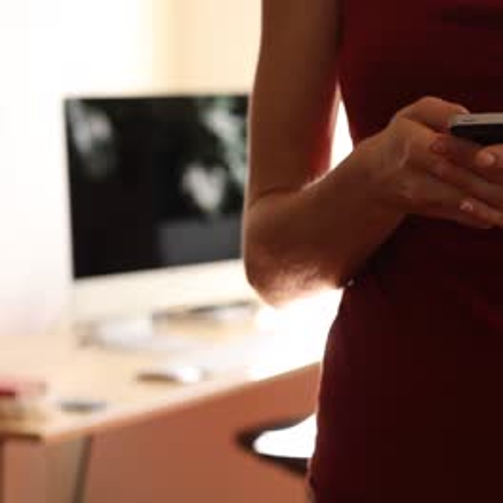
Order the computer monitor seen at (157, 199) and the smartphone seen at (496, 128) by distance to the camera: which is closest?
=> The smartphone.
